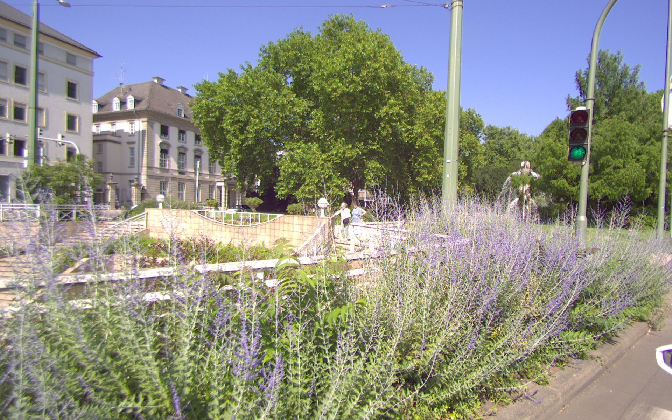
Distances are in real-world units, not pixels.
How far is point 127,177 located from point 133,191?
4.65 metres

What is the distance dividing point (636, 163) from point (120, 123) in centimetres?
6229

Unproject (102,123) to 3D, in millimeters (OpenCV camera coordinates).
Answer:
(-36794, -13384, 53571)

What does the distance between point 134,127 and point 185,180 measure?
10.3 metres

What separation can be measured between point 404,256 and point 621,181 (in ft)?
114

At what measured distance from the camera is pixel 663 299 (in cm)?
567

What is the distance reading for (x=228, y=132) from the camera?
28.5 meters

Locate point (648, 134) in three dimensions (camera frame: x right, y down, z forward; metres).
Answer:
(28.73, -6.94, 31.97)

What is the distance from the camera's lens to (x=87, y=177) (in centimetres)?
1990

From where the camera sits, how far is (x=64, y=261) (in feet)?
50.1

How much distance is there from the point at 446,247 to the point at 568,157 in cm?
415

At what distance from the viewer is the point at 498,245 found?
2842mm

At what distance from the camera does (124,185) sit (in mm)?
51546

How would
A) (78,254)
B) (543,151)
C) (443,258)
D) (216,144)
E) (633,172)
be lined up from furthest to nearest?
(216,144) > (543,151) > (633,172) > (78,254) > (443,258)

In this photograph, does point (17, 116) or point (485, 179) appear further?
point (485, 179)

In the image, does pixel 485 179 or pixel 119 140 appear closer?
pixel 119 140

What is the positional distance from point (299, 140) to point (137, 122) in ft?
113

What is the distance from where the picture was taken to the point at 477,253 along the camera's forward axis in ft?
8.63

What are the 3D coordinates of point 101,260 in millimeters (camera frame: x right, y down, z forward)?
(-11395, 2217, 16550)

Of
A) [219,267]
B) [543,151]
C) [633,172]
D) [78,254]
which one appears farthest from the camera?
[543,151]

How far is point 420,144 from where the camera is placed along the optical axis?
105 ft

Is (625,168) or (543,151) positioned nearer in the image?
(625,168)

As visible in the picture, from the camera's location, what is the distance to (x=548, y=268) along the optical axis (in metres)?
3.39
